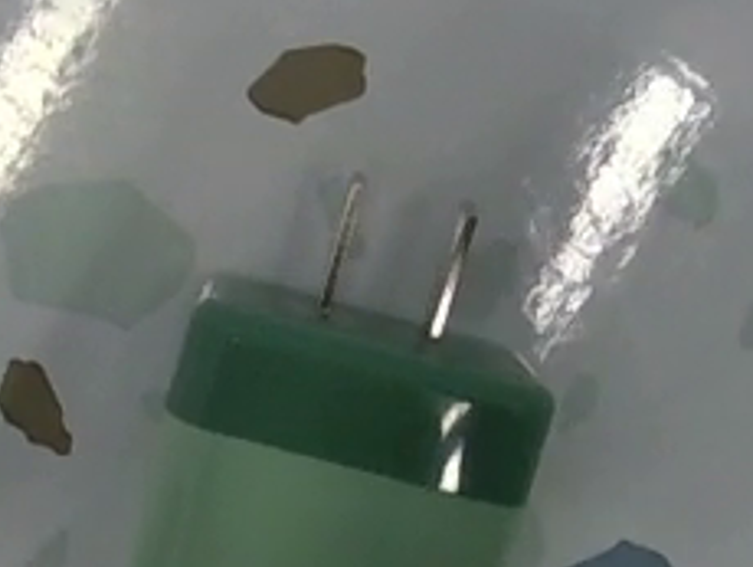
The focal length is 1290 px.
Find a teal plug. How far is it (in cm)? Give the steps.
Position in the image: (348, 457)
Edge pixels: (168, 406), (521, 506)
Span in pixels = √((521 − 168)² + (506 − 406)²) = 367 px
True span ≈ 4.0 cm
Distance = focal length × true span / span in pixels = 1290 × 4.0 / 367 = 14.1 cm
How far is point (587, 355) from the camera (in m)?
0.160
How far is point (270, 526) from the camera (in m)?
0.141
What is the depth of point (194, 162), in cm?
15.7
